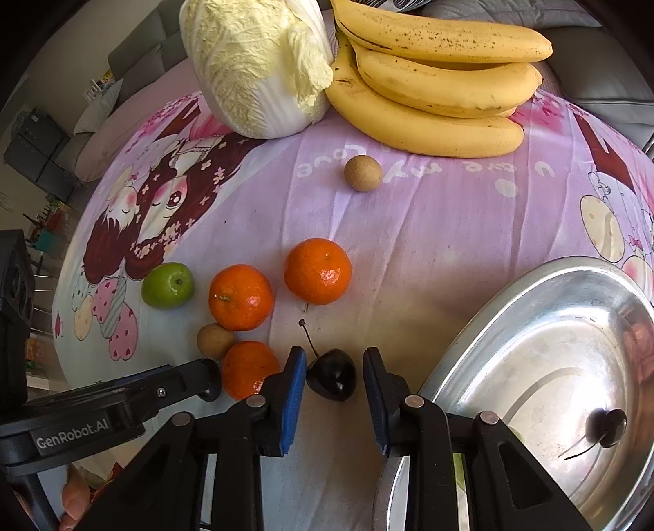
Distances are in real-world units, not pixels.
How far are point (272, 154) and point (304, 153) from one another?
0.117ft

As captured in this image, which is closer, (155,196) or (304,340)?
(304,340)

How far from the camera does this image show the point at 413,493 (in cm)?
4.4

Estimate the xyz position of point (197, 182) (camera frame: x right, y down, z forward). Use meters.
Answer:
(-0.135, -0.106, 0.211)

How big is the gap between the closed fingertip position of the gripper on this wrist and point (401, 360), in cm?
3.6

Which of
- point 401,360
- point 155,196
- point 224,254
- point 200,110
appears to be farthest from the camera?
point 200,110

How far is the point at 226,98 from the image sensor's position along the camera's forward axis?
0.447 ft

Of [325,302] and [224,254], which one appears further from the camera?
[224,254]

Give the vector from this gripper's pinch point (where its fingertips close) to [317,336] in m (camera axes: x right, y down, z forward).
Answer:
(-0.009, -0.008, 0.014)

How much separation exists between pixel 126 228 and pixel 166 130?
0.185m

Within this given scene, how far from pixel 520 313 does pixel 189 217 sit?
26.0 cm

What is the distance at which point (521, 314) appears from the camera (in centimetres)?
10.0

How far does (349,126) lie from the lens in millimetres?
179

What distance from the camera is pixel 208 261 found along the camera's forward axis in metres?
0.177

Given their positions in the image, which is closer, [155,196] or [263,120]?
[263,120]

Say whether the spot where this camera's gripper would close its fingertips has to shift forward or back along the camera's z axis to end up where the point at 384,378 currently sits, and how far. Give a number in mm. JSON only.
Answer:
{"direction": "back", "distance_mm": 37}

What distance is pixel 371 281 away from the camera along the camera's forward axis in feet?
0.469

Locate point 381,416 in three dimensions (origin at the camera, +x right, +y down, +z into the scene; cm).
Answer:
(1.6, 4.2, 7.4)

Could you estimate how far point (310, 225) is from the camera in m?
0.161

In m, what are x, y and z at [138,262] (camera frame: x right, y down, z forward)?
(-0.203, -0.027, 0.206)

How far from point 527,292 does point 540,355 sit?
50mm

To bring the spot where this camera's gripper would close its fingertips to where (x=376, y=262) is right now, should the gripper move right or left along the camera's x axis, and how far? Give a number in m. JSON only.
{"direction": "right", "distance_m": 0.025}

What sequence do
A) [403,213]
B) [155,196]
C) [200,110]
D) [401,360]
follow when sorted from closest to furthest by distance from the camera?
1. [401,360]
2. [403,213]
3. [155,196]
4. [200,110]

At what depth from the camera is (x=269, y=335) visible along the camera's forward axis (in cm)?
15.0

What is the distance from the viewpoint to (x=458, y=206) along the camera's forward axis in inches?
5.54

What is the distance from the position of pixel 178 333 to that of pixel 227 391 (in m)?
0.077

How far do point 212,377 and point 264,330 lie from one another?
0.047m
